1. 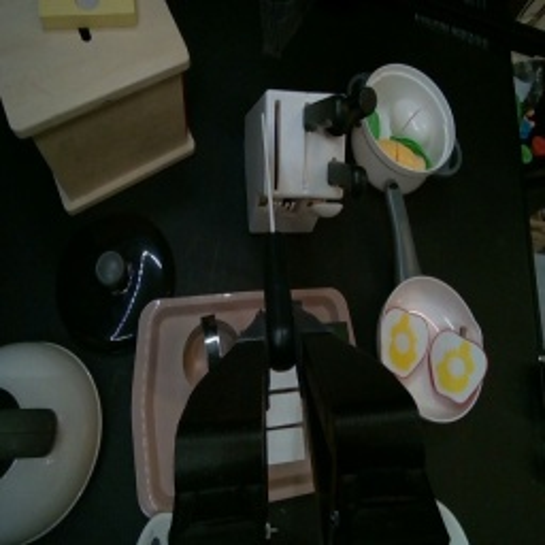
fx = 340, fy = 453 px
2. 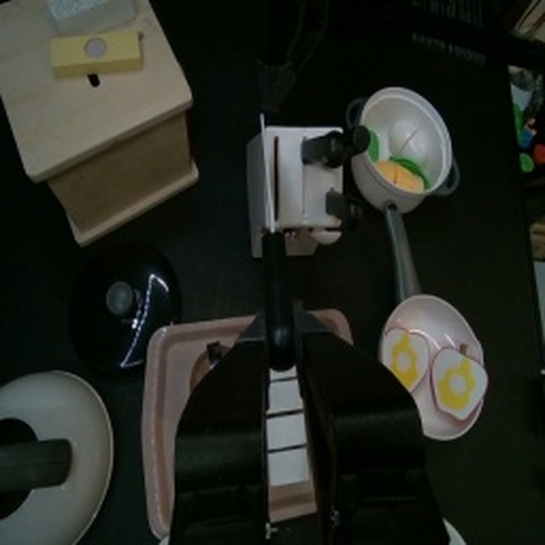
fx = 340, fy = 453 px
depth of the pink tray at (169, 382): 33.4 cm.
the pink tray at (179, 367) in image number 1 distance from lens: 32.2 cm.
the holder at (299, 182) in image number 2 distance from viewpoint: 29.4 cm.
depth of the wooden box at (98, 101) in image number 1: 26.9 cm.
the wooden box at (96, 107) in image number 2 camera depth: 28.9 cm.
